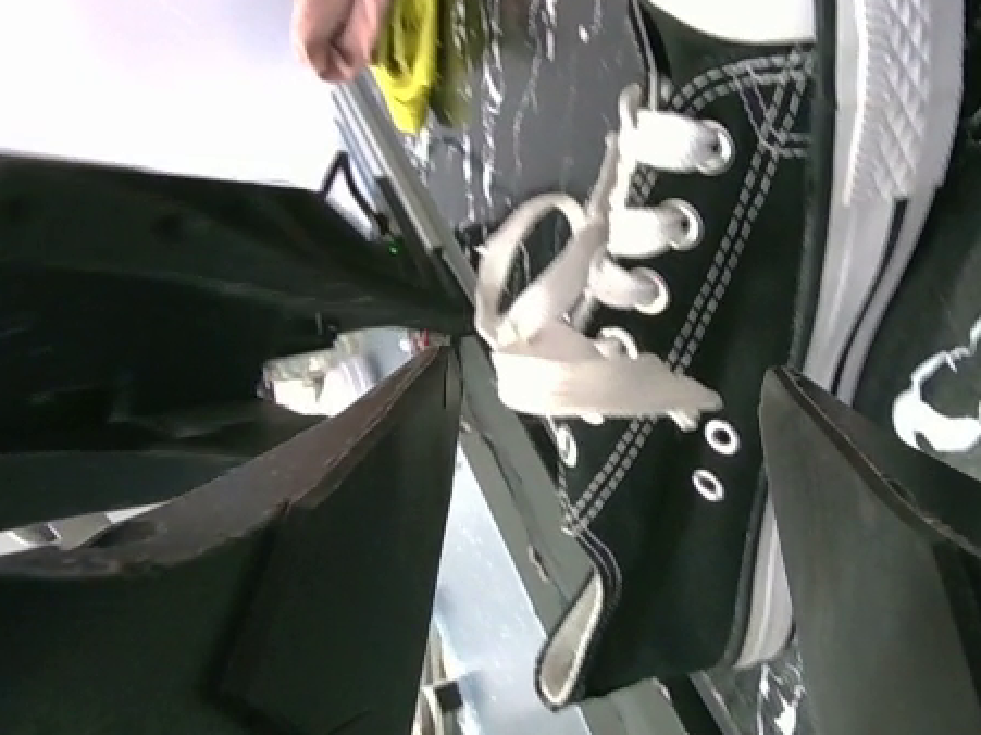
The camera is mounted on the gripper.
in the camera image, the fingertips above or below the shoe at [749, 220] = below
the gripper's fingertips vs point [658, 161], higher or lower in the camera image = lower
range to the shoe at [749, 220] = 17 cm
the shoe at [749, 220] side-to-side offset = right: 3 cm
